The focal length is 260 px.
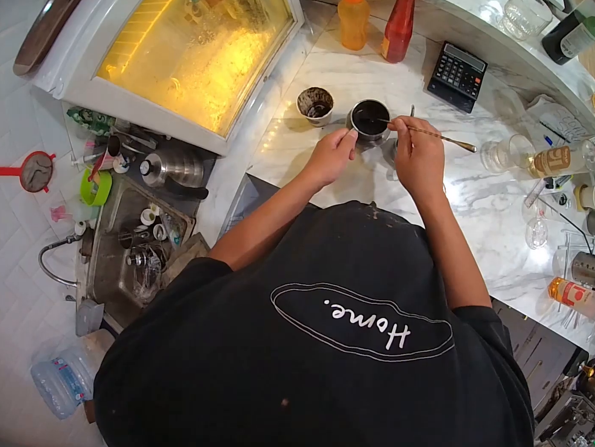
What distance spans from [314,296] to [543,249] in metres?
0.722

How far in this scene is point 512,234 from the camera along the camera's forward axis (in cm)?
51.1

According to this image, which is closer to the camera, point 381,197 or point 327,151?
point 327,151

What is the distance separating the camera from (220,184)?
64.9cm

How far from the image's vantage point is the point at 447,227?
338 millimetres

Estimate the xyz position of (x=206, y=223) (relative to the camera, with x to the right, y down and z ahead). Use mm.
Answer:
(-238, -1, 656)

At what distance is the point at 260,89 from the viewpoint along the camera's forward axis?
0.586 m

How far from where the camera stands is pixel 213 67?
435 millimetres

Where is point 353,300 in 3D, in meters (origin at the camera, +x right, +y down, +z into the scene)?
(0.047, 0.066, 0.215)

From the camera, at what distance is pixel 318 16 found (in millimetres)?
578

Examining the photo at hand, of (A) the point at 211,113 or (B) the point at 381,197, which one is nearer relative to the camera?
(A) the point at 211,113

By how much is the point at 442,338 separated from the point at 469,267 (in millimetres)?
214

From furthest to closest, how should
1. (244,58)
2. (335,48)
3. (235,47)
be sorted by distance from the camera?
(335,48), (244,58), (235,47)

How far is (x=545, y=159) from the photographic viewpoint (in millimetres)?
406

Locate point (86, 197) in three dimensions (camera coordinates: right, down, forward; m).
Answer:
(-0.723, -0.092, 0.677)

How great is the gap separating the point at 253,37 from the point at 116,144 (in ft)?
1.563

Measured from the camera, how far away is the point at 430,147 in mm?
315

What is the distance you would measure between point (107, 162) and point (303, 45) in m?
0.672

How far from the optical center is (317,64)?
1.930ft

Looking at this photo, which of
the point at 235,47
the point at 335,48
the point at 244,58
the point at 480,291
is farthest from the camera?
the point at 335,48

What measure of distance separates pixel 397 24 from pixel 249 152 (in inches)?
18.26

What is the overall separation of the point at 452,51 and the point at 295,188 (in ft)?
1.809

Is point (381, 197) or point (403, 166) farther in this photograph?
point (381, 197)
